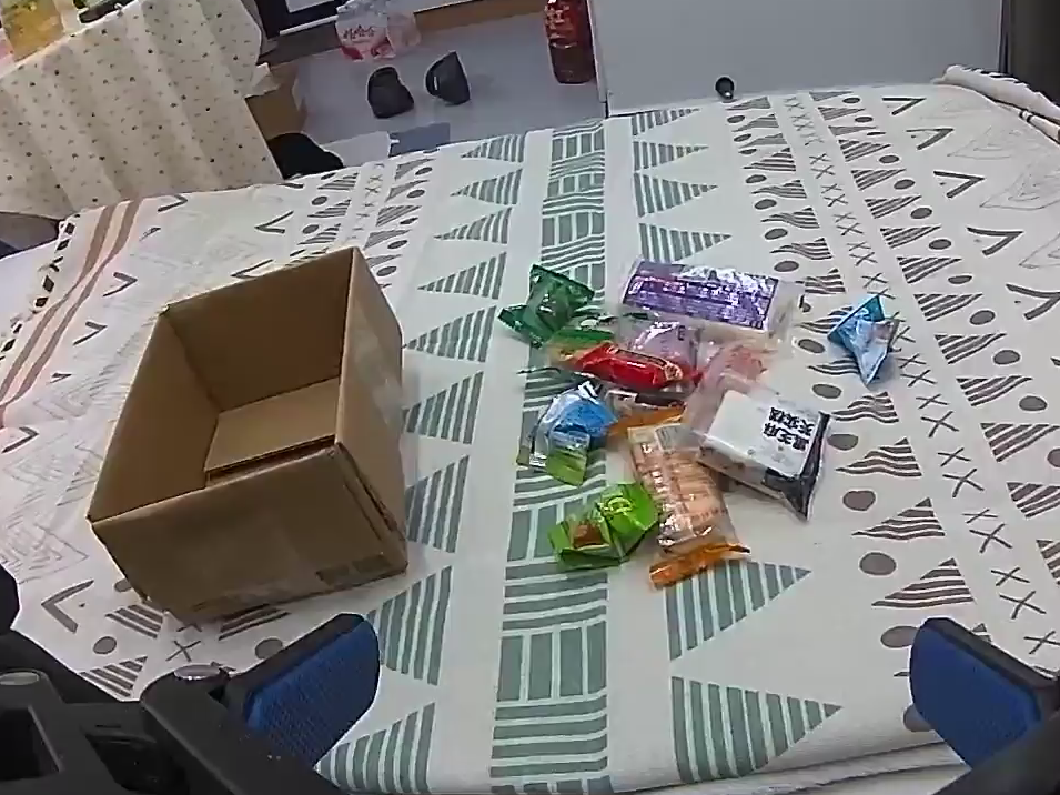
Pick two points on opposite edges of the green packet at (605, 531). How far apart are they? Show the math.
Actual span ≈ 5.6 cm
Opposite edges: (561, 561), (653, 500)
Apparent span = √((653 - 561)² + (561 - 500)²) = 110 px
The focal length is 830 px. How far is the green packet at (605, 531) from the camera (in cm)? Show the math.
Distance = focal length × actual span / apparent span = 830 × 5.6 / 110 = 42.3 cm
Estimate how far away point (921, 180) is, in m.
0.66
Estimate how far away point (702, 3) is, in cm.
165.7
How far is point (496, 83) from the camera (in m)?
2.19
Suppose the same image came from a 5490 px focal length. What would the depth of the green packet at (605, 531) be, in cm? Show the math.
Distance = focal length × actual span / apparent span = 5490 × 5.6 / 110 = 279.5 cm
